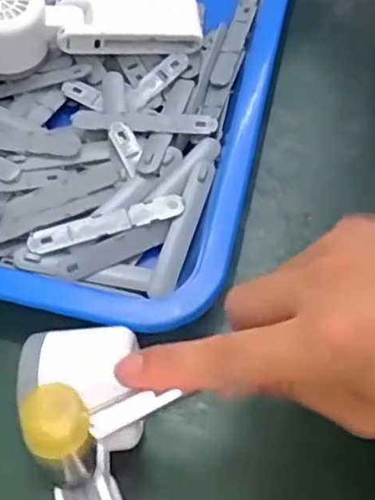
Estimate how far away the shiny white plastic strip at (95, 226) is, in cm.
37.5
